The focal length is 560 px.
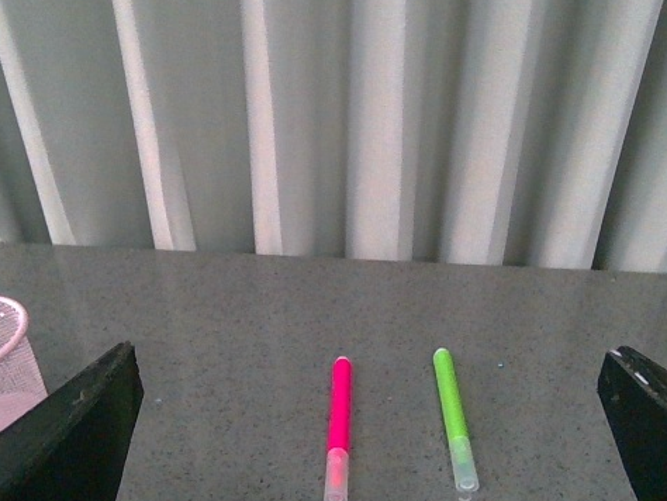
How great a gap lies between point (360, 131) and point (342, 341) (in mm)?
220

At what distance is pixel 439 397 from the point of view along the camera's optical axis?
0.464 meters

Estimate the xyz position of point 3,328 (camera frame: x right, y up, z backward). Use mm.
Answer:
(-236, -56, -392)

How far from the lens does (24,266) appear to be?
63.6 cm

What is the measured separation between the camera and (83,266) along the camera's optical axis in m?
0.638

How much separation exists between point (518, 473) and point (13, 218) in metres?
0.656

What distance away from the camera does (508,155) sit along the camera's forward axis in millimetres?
577

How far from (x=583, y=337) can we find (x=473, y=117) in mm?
240

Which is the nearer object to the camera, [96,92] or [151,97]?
[151,97]

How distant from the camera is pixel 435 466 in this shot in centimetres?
40.5

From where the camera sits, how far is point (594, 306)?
1.944ft

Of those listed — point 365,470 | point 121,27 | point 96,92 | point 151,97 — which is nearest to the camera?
point 365,470

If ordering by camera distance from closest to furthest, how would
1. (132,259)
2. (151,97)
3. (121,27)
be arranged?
(121,27)
(151,97)
(132,259)

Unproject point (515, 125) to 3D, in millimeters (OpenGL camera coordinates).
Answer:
(182, 125, -561)

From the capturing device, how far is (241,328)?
54.4 cm

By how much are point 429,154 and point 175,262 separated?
0.316 metres

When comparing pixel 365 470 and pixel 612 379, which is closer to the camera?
pixel 612 379

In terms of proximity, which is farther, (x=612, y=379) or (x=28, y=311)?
(x=28, y=311)

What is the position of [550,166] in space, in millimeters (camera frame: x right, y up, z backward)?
(237, 92, -616)

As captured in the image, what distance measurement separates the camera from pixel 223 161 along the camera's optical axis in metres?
0.644

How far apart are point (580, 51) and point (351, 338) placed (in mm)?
360

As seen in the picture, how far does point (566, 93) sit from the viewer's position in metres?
0.577
